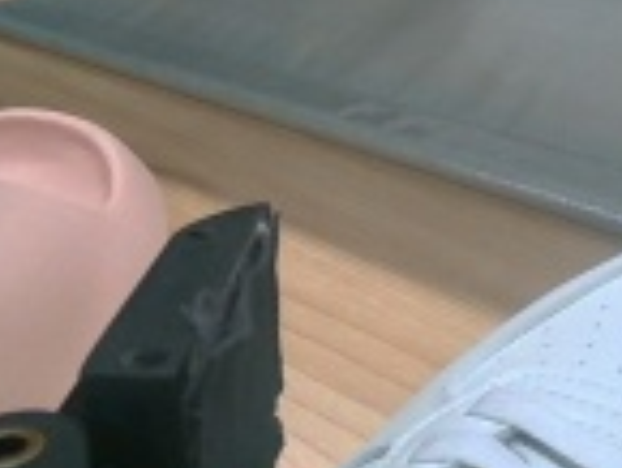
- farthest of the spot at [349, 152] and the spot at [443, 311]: the spot at [349, 152]
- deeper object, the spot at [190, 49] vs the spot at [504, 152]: the spot at [190, 49]
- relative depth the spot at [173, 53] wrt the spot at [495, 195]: 0.110 m
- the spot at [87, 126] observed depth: 0.318 m
